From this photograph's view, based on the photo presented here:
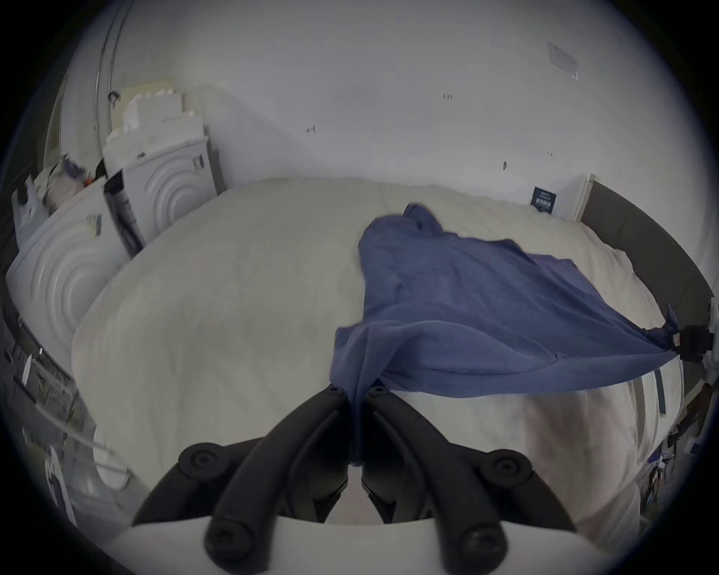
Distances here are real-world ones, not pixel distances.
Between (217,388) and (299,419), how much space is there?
0.715 feet

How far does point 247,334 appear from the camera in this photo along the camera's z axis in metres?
0.268

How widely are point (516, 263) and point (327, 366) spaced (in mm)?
393

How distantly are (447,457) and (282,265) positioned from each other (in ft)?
1.279

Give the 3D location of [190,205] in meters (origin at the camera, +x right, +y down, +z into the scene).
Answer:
(-0.871, -0.425, 0.810)

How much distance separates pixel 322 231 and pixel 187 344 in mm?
365

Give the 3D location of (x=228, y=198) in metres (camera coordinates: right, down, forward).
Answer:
(-0.574, -0.394, 0.759)

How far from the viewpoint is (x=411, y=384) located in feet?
0.668

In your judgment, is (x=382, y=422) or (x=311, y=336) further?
(x=311, y=336)

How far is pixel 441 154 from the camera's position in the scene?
0.834m

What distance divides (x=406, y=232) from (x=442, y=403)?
31.7 centimetres

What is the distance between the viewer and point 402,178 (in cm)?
95.1

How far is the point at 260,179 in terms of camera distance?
3.362 ft

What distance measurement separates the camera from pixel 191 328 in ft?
0.879

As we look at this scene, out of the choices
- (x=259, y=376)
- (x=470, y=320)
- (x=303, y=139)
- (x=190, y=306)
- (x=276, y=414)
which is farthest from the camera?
(x=303, y=139)

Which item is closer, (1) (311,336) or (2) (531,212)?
(1) (311,336)

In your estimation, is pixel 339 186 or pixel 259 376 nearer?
pixel 259 376

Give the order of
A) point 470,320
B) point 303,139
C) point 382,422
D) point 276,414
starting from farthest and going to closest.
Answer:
point 303,139 > point 470,320 > point 276,414 > point 382,422

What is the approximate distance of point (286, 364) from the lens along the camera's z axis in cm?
23.9

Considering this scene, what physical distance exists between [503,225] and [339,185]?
2.065ft

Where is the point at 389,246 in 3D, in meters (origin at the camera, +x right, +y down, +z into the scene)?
(0.053, -0.076, 0.382)

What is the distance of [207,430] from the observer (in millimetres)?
164

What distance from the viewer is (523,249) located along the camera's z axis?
0.450 metres
